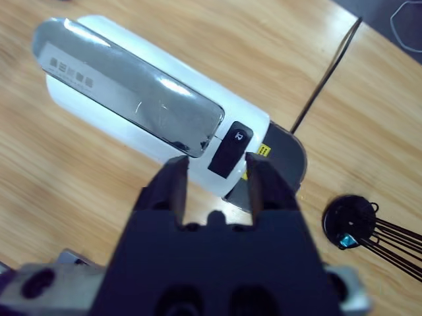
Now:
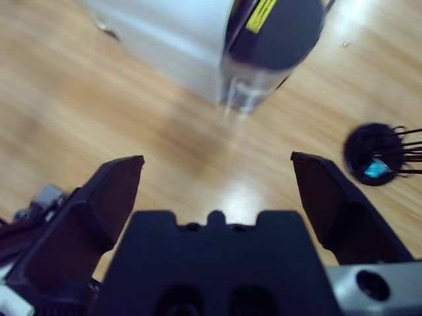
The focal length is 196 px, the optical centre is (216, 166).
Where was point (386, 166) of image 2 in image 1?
[356, 239]
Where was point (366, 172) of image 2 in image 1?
[340, 241]
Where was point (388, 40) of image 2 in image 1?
[371, 118]
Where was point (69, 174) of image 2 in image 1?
[83, 239]
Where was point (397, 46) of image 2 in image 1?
[379, 124]
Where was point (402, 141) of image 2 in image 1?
[374, 210]
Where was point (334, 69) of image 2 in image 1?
[319, 147]
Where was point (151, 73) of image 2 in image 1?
hidden
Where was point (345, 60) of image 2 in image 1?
[329, 138]
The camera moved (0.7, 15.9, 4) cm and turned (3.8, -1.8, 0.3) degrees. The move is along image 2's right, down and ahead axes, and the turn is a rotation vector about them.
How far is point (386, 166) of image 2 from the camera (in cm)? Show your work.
In image 1: (356, 239)
Lens distortion: small
With the camera's turn undone = (356, 239) rotated by (-3.8, 1.8, -0.3) degrees = (370, 255)
Disparity in y = 255 − 166 = 89 px
Pixels from centre = 255 − 166 = 89 px
Depth = (focal length × move down − pixels from centre × move ahead) ÷ disparity = (196 × 15.9 − 89 × 4) ÷ 89 = (3116.4 − 356) ÷ 89 = 2760.4 ÷ 89 = 31.0 cm
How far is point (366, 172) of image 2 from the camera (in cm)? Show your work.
In image 1: (340, 241)
Lens distortion: small
With the camera's turn undone = (340, 241) rotated by (-3.8, 1.8, -0.3) degrees = (353, 257)
Disparity in y = 257 − 172 = 85 px
Pixels from centre = 257 − 166 = 91 px
Depth = (focal length × move down − pixels from centre × move ahead) ÷ disparity = (196 × 15.9 − 91 × 4) ÷ 85 = (3116.4 − 364) ÷ 85 = 2752.4 ÷ 85 = 32.4 cm
